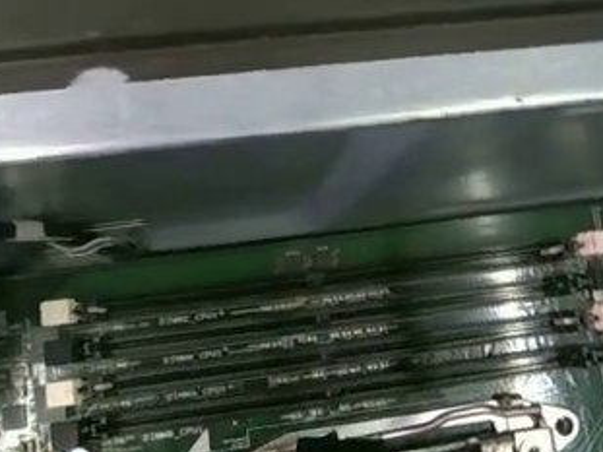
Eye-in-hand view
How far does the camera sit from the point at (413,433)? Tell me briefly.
Close to 8.7 inches.
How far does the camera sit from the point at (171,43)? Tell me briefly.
Close to 3.0 inches.
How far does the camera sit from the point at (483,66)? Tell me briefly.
Close to 3.1 inches.
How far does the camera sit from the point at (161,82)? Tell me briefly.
Close to 3.0 inches.
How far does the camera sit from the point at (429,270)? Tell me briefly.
Close to 9.0 inches.
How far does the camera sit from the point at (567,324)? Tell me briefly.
Close to 8.9 inches.
